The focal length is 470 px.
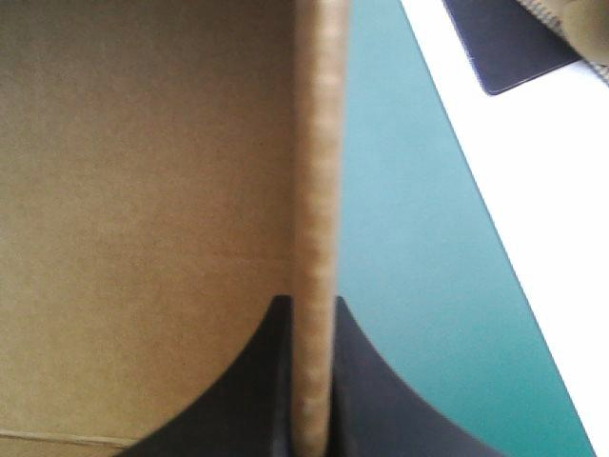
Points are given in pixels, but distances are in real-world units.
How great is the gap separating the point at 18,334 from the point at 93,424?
0.145ft

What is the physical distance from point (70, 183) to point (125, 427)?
0.096 metres

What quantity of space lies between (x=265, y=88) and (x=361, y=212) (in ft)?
0.624

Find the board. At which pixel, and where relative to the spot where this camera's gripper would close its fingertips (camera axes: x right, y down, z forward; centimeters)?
(311, 315), offset (0.0, -1.6, -5.1)

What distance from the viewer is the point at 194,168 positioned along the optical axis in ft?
0.503

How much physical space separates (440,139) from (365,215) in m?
0.078

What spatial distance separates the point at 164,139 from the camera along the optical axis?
151 mm

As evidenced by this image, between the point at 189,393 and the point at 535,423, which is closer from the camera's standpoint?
the point at 189,393

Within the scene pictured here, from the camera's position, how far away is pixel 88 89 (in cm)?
14.9

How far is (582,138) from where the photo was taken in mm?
410

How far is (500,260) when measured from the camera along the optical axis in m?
0.327

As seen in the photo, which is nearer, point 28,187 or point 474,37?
point 28,187

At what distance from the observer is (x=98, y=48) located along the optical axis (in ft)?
0.478

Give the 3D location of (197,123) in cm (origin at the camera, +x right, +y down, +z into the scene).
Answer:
(-3.4, -2.6, 15.0)

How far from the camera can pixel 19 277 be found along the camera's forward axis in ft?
0.544

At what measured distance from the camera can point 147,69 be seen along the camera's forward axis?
14.7cm

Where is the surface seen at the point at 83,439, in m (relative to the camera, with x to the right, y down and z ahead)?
(-0.084, 0.090, 0.182)

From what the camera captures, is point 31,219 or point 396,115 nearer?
point 31,219
